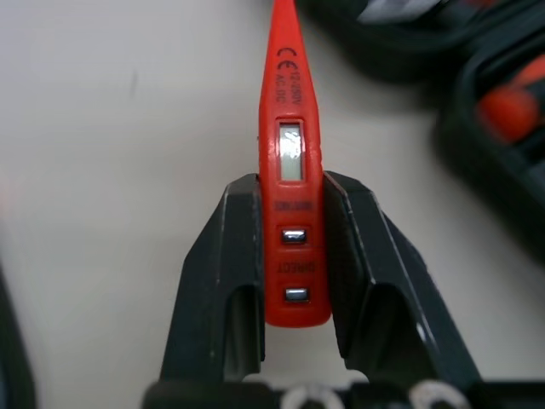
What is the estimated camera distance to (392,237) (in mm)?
64

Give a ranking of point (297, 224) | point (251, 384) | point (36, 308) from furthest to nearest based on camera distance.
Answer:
point (36, 308), point (297, 224), point (251, 384)

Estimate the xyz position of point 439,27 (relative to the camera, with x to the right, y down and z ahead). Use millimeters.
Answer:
(79, -83, 155)

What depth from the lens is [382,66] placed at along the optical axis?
155 millimetres

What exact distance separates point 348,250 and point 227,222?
24 millimetres

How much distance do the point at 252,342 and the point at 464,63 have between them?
15.6 centimetres

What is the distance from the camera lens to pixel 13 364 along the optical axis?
0.359 feet

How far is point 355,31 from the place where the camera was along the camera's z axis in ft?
0.513

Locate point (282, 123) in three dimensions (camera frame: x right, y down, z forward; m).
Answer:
(0.003, -0.021, 0.089)

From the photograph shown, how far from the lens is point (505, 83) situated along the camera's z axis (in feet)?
0.453

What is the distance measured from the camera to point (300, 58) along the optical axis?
9.5 centimetres

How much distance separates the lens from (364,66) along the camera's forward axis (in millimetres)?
161

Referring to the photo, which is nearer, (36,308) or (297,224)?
(297,224)

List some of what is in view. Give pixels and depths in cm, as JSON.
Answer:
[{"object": "red tester pen", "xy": [289, 153], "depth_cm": 8.6}]

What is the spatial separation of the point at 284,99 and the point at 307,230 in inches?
1.45

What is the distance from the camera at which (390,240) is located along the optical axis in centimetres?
6.3

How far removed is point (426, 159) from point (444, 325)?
3.90 inches
